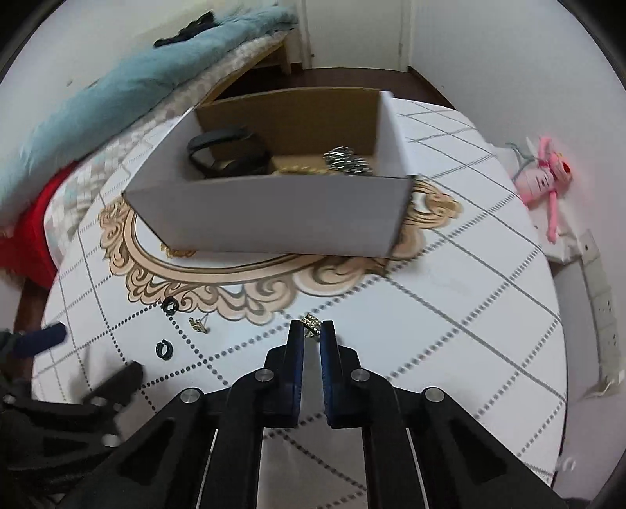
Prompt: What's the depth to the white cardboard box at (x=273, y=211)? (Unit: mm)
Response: 124 mm

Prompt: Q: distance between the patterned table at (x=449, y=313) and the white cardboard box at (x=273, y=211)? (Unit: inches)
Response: 4.8 in

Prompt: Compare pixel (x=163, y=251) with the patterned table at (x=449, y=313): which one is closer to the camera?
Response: the patterned table at (x=449, y=313)

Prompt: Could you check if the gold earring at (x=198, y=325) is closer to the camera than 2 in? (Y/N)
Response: N

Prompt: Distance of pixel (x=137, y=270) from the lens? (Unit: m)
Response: 0.169 m

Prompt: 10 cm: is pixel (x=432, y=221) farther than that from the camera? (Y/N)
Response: Y

